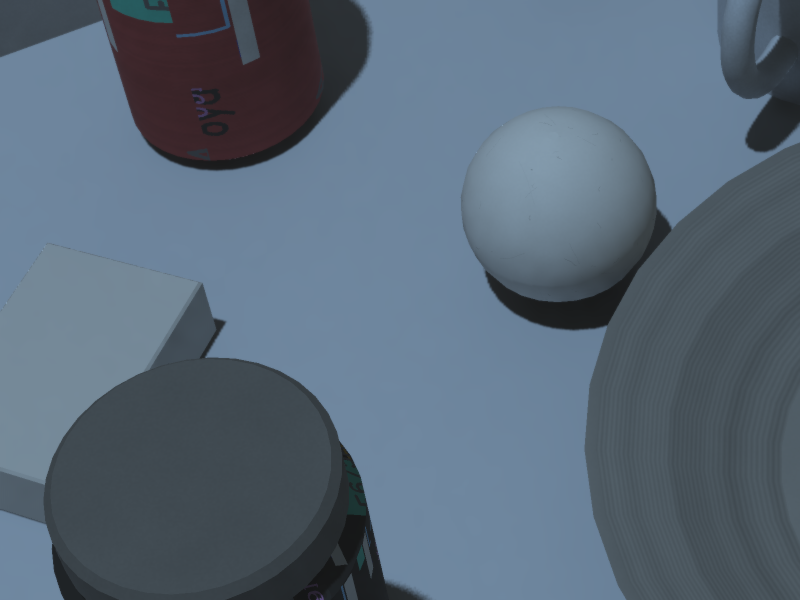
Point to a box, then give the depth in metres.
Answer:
[81, 352], 0.553 metres

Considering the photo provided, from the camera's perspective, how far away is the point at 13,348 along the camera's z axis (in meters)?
0.557

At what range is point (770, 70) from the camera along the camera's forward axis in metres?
0.590

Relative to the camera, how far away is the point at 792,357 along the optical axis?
0.545 meters

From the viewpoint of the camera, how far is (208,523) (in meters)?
0.398

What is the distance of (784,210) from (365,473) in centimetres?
14.5

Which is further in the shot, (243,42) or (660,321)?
(243,42)

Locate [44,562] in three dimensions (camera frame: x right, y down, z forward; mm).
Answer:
(-99, 73, 537)

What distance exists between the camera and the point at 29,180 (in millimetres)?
635

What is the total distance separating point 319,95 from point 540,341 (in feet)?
0.406

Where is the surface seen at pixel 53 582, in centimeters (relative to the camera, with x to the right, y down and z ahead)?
(-9.5, 7.8, 53.2)

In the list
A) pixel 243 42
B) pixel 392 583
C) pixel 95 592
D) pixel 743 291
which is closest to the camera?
pixel 95 592

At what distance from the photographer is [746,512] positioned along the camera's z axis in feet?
1.679

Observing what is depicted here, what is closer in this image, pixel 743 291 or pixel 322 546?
pixel 322 546

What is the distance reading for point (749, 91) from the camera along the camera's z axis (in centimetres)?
57.8

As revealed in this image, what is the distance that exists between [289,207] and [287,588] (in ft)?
0.770

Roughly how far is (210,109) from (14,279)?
0.082 metres

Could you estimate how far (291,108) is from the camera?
61.9 cm
